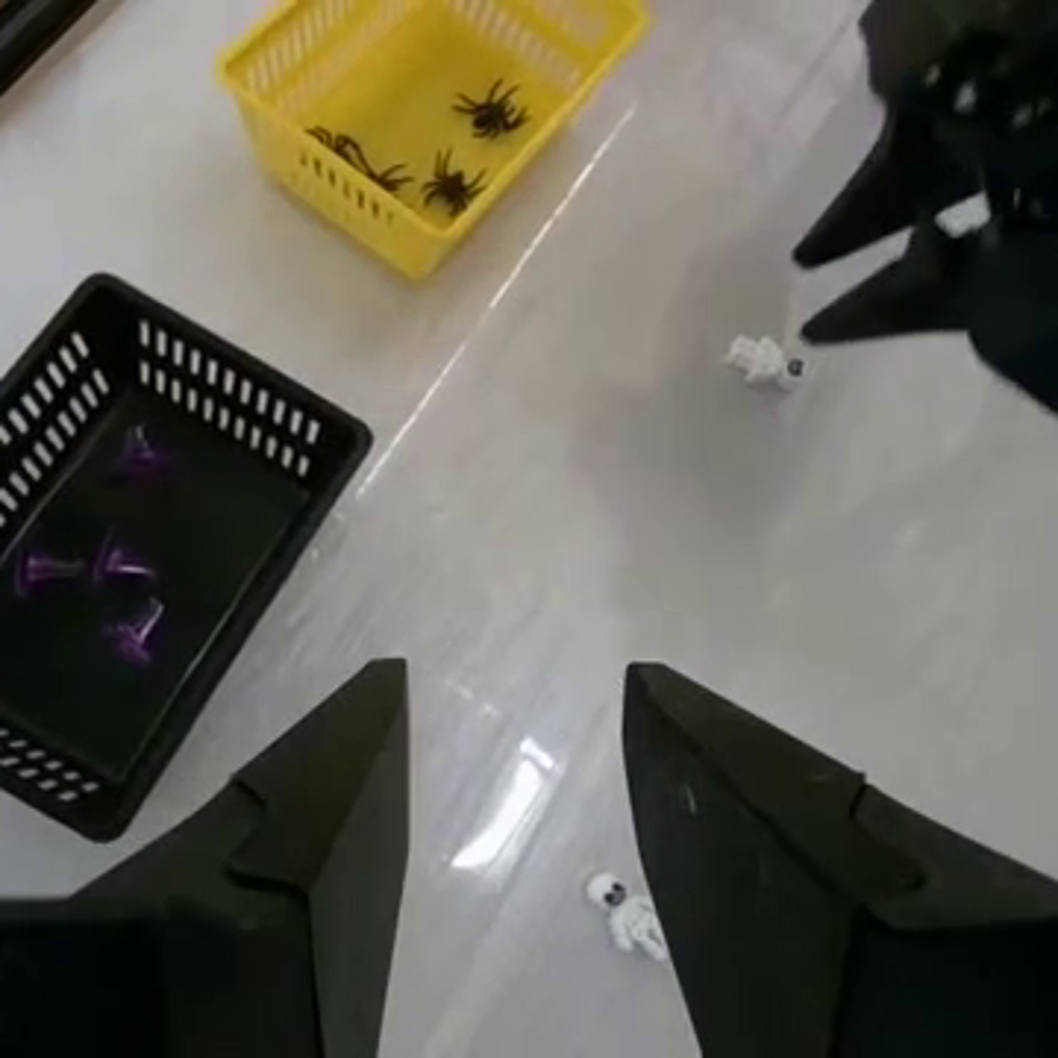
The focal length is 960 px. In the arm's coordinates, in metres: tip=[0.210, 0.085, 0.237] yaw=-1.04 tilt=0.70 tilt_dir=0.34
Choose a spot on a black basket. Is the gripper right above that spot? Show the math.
Black basket: pixel (36, 615)
Spot straight below the gripper: (357, 818)
Gap right in the picture ≈ -0.115 m
Gap up in the picture ≈ 0.066 m
Picture right, in the arm's axes = (cos(yaw), sin(yaw)) = (cos(-1.04), sin(-1.04)) = (0.506, -0.862)
Picture up, in the arm's axes = (-sin(yaw), cos(yaw)) = (0.862, 0.506)
Move = gap right · picture right + gap up · picture up = -0.115 · (0.506, -0.862) + 0.066 · (0.862, 0.506) = (-0.001, 0.133) m
Target = tip + move = (0.210, 0.085) + (-0.001, 0.133) = (0.209, 0.218) m
Length of the move = √((-0.001)² + 0.133²) = 0.133 m
Lined up (within 0.02 m)? 0.133 ≥ 0.02, so no
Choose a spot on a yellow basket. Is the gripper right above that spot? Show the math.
Yellow basket: pixel (357, 69)
Spot straight below the gripper: (357, 818)
Gap right in the picture ≈ -0.012 m
Gap up in the picture ≈ 0.320 m
Picture right, in the arm's axes = (cos(yaw), sin(yaw)) = (cos(-1.04), sin(-1.04)) = (0.506, -0.862)
Picture up, in the arm's axes = (-sin(yaw), cos(yaw)) = (0.862, 0.506)
Move = gap right · picture right + gap up · picture up = -0.012 · (0.506, -0.862) + 0.320 · (0.862, 0.506) = (0.270, 0.172) m
Target = tip + move = (0.210, 0.085) + (0.270, 0.172) = (0.480, 0.257) m
Length of the move = √(0.270² + 0.172²) = 0.320 m
Lined up (within 0.02 m)? 0.320 ≥ 0.02, so no
